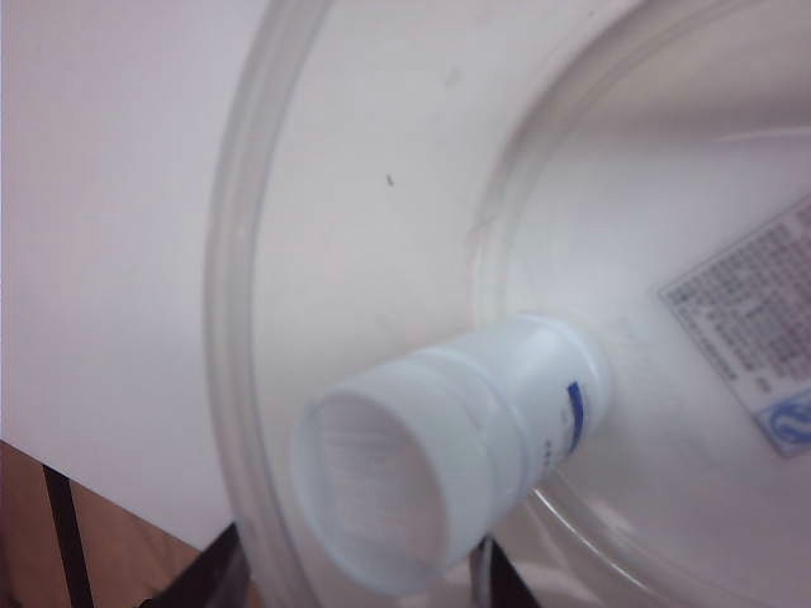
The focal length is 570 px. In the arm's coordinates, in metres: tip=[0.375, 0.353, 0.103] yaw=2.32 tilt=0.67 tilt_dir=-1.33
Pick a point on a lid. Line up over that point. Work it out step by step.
Lid: pixel (589, 164)
Going straight down, the gripper lands at: (358, 526)
Offset right in the image ≈ 0.016 m
Offset up in the image ≈ 0.058 m
Image right, in the arm's axes = (cos(yaw), sin(yaw)) = (cos(2.32), sin(2.32)) = (-0.681, 0.732)
Image up, in the arm's axes = (-sin(yaw), cos(yaw)) = (-0.732, -0.681)
Move = offset right × image right + offset up × image up = 0.016 × (-0.681, 0.732) + 0.058 × (-0.732, -0.681) = (-0.053, -0.028) m
Target = tip + move = (0.375, 0.353) + (-0.053, -0.028) = (0.322, 0.325) m
Length of the move = √((-0.053)² + (-0.028)²) = 0.060 m
Lined up before moving (within 0.02 m)? 0.060 ≥ 0.02, so no
